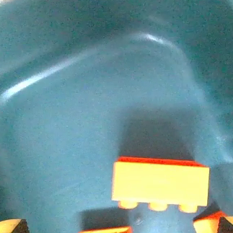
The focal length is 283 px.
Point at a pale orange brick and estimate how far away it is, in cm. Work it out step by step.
Pixel: (160, 183)
Edge pixels: (113, 182), (209, 188)
Size in the image = sqrt((209 - 113)^2 + (188 - 182)^2) = 96 px
Physical size ≈ 4.8 cm
Distance from the camera = focal length * physical size / size in the image = 283 * 4.8 / 96 = 14.1 cm
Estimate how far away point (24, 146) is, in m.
0.175
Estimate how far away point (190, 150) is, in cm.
17.2
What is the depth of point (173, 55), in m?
0.172
